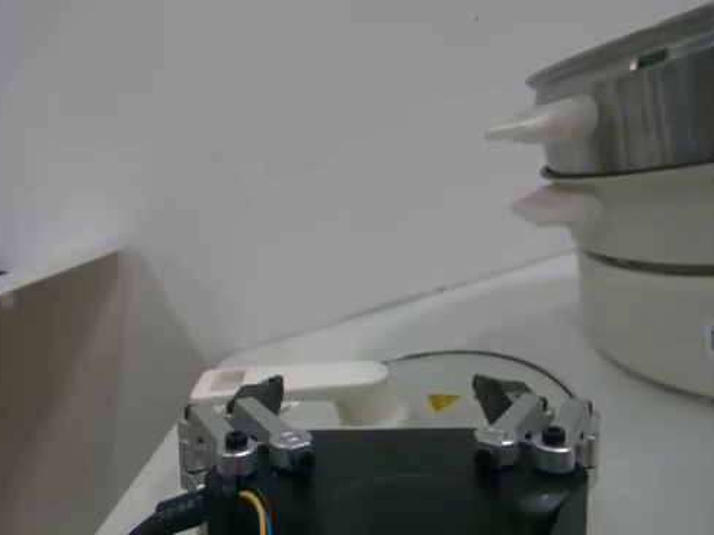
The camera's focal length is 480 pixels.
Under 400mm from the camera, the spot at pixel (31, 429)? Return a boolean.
False

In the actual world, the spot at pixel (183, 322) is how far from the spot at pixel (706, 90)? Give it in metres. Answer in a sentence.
The spot at pixel (706, 90) lies at a distance from the spot at pixel (183, 322) of about 0.653m.

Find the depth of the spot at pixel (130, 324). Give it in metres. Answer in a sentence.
In camera coordinates, the spot at pixel (130, 324) has a depth of 0.703m.

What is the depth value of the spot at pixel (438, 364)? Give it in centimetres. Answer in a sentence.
The distance between the lens and the spot at pixel (438, 364) is 45.9cm.

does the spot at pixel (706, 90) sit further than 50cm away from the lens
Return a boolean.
False

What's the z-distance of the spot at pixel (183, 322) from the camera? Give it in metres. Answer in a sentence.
The range from the camera to the spot at pixel (183, 322) is 0.699m.

